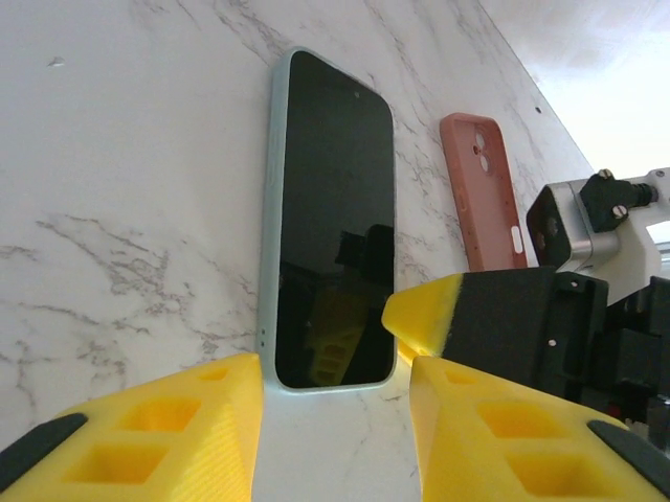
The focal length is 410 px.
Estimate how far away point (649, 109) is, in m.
0.460
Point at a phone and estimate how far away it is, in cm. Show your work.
Position in the image: (329, 213)
Edge pixels: (326, 61), (326, 389)
Apparent size = 389 - 61 = 328 px
True size ~ 14.9 cm
Distance from the camera = focal length * true size / apparent size = 410 * 14.9 / 328 = 18.6 cm
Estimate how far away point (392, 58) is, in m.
0.258
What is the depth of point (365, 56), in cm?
23.8
